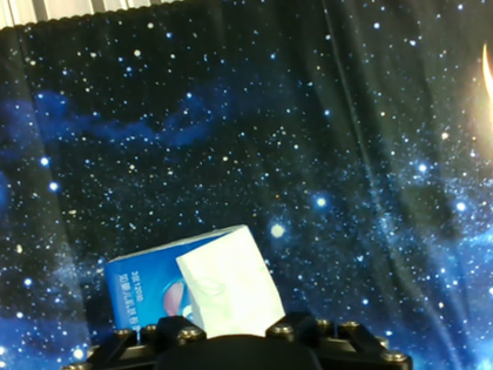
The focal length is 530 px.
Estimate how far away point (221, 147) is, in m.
0.376
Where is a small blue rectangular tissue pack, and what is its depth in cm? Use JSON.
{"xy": [149, 296], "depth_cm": 31.9}
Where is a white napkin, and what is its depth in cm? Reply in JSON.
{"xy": [236, 302], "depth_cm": 31.1}
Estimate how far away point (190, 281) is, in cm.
31.0
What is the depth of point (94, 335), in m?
0.360
